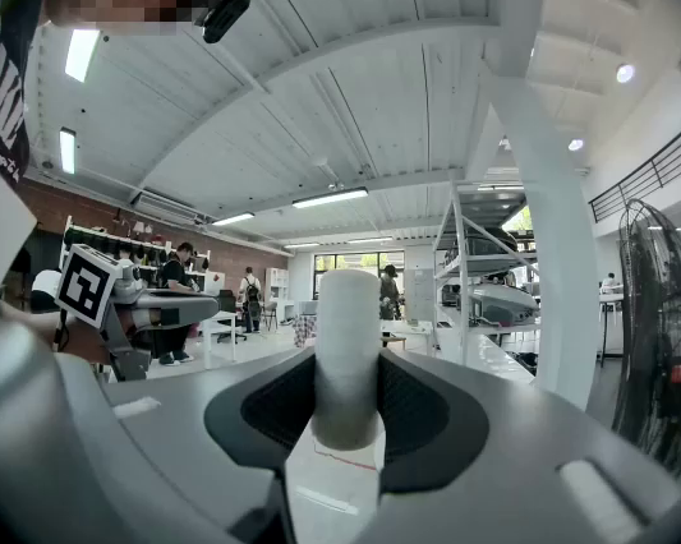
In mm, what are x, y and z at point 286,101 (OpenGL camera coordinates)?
(-511, 1517, -1339)

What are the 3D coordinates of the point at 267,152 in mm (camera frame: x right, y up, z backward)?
(-923, 1458, -2066)

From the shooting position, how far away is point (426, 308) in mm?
5103

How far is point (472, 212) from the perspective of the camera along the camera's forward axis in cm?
127.9

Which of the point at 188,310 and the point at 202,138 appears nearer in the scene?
the point at 188,310

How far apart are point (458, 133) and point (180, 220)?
17.132 feet

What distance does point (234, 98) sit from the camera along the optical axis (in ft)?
3.653

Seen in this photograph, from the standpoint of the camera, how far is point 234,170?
7.882ft

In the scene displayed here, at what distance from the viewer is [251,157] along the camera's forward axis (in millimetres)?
2141

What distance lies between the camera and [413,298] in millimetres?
5268

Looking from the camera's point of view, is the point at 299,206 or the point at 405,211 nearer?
the point at 299,206

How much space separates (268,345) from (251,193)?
3.027 meters

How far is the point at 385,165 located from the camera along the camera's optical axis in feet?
7.522

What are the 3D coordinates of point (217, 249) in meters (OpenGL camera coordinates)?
(-3.201, 0.537, -4.588)

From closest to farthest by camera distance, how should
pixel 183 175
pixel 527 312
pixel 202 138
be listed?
pixel 527 312, pixel 202 138, pixel 183 175

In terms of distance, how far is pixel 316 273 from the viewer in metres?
5.240

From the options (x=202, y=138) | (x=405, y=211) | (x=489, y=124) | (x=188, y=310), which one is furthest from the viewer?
(x=405, y=211)

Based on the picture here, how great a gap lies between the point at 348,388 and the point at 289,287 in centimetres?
545.8

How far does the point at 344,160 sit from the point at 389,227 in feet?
7.722

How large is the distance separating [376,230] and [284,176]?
250.3 cm

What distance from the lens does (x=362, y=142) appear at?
1.881 m

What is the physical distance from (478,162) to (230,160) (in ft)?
10.003

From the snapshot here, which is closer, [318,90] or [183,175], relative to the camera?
[318,90]
